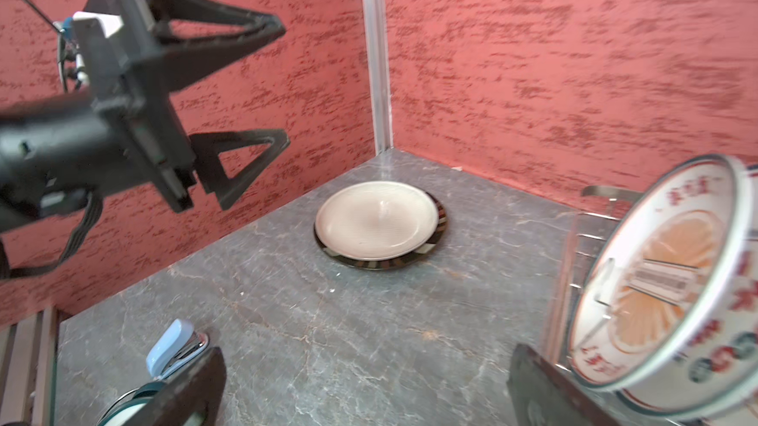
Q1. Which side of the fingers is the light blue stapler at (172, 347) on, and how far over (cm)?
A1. left: 21.5 centimetres

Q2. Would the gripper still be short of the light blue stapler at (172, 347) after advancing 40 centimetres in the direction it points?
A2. nope

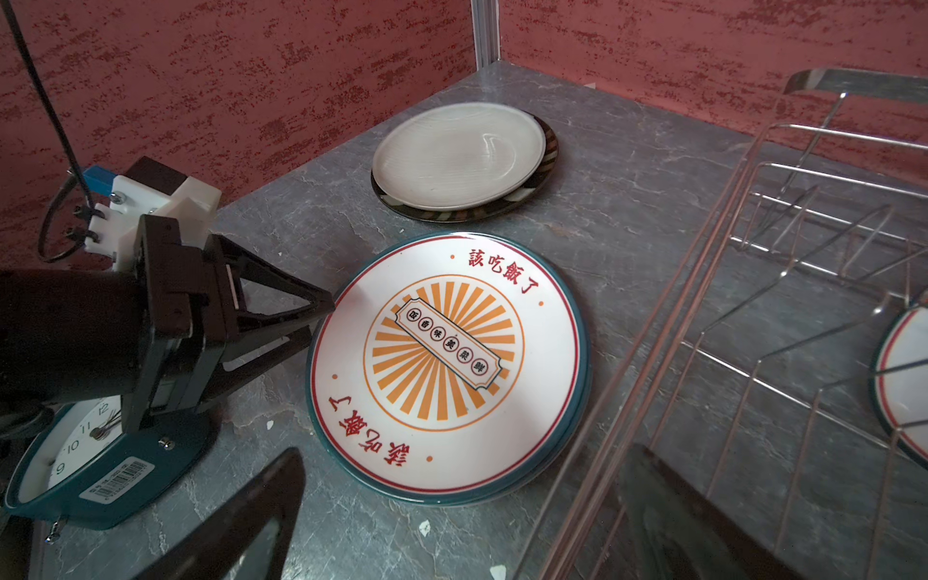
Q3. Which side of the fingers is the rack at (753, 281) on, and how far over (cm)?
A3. right: 24.2 centimetres

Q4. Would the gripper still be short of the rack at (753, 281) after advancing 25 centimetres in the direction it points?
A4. nope

